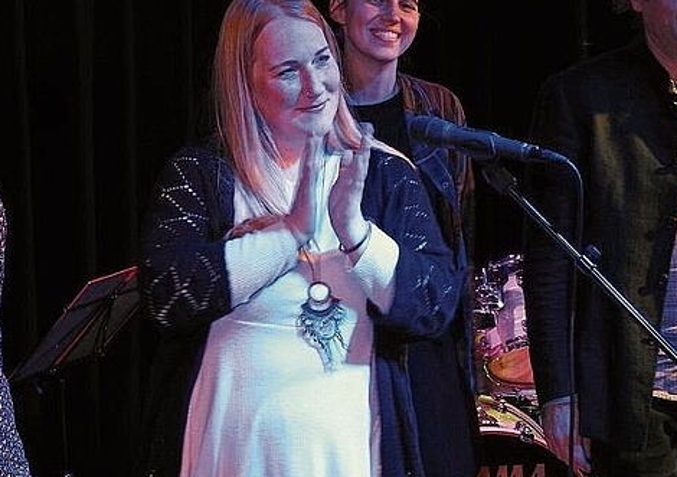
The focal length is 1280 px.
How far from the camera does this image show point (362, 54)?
254 centimetres

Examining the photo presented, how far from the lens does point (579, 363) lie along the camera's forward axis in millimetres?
2476

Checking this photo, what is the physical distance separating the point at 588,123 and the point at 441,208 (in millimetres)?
325

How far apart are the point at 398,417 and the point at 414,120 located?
50cm

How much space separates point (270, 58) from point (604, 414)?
3.15ft

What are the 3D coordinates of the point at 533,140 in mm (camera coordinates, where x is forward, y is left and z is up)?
(2536, -387, 194)

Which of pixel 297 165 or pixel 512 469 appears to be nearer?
pixel 297 165

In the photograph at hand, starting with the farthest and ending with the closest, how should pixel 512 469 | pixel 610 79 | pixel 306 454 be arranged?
pixel 512 469
pixel 610 79
pixel 306 454

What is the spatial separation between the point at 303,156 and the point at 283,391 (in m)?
0.37

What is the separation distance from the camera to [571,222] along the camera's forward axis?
2425 millimetres

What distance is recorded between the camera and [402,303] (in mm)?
2012

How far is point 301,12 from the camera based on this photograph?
207 cm

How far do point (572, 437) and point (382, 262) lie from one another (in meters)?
0.57

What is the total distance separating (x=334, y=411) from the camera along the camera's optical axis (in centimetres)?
200

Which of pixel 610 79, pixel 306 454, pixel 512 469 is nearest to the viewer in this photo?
pixel 306 454

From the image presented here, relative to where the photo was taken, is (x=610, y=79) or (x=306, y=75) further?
(x=610, y=79)

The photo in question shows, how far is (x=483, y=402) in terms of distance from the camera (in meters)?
3.49

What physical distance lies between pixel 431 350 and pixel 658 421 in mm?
474

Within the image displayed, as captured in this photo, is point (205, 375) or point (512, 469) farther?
point (512, 469)

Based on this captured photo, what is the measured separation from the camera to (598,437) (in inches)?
96.2

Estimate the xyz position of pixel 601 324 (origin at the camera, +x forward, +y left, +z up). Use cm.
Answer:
(248, -51, -17)

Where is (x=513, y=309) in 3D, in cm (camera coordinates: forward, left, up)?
(361, -49, -20)

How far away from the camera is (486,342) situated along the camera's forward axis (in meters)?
3.62
